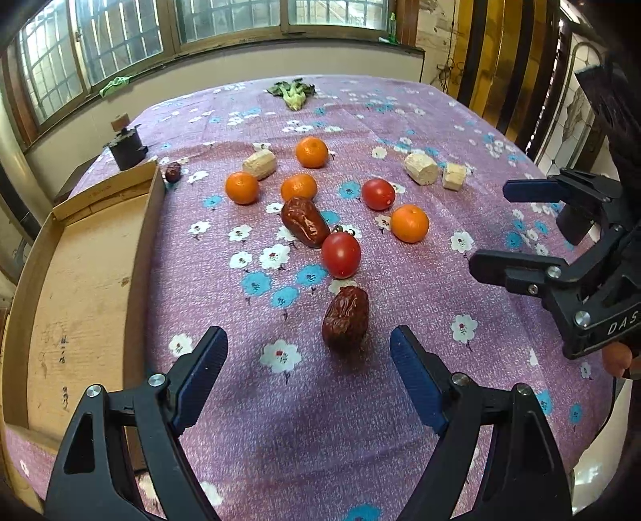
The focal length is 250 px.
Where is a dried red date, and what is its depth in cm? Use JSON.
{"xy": [345, 321], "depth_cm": 14.0}
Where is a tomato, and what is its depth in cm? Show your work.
Location: (341, 250)
Edge pixels: (341, 231), (341, 278)
Span in the image = 278 − 231 = 47 px
Physical span ≈ 3.3 cm
Depth = focal length × physical span / span in the image = 250 × 3.3 / 47 = 17.6 cm
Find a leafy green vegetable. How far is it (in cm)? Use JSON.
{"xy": [295, 93], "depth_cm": 39.2}
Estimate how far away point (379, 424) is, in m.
0.121
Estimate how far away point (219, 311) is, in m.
0.168
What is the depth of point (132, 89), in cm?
83.3
